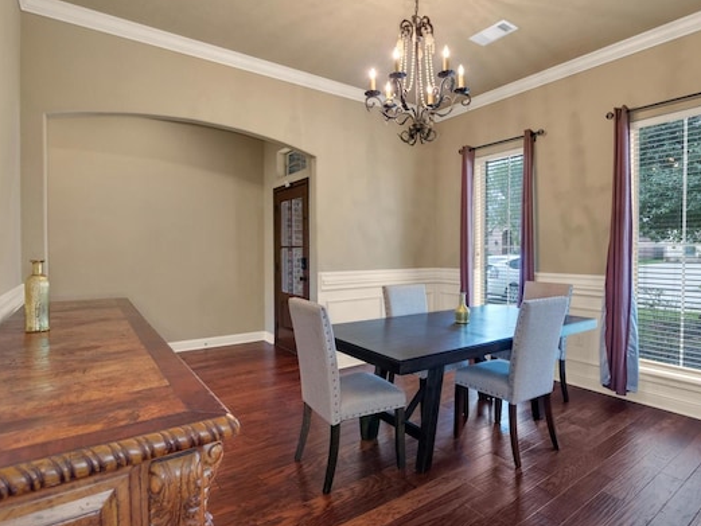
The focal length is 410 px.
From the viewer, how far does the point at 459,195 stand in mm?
4856

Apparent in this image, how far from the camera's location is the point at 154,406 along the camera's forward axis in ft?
2.80

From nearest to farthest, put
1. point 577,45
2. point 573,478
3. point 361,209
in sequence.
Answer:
point 573,478 → point 577,45 → point 361,209

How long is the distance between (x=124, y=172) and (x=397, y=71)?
3943 millimetres

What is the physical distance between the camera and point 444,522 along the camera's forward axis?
196cm

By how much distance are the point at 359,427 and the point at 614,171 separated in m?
2.96

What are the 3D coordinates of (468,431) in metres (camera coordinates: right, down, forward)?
(0.86, 1.22, 2.92)

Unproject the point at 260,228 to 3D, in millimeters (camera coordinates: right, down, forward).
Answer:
(-1285, -504, 5970)

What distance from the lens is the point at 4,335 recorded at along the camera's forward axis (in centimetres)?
161

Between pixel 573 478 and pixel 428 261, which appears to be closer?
pixel 573 478

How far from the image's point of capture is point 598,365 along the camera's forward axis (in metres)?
3.62

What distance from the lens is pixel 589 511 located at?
1988 millimetres

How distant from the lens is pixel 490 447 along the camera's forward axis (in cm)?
267

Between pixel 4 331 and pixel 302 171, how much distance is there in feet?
11.5

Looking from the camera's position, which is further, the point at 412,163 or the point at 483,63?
the point at 412,163

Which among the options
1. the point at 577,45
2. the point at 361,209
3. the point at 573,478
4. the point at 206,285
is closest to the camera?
the point at 573,478

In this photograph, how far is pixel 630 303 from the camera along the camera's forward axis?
3.28 meters

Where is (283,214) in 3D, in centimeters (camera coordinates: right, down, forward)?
(-89, -65, 551)

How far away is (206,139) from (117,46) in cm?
221

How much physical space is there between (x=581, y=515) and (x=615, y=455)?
2.53 ft

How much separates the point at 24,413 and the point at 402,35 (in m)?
2.65

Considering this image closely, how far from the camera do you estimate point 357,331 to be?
2718mm

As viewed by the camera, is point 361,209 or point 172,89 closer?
point 172,89
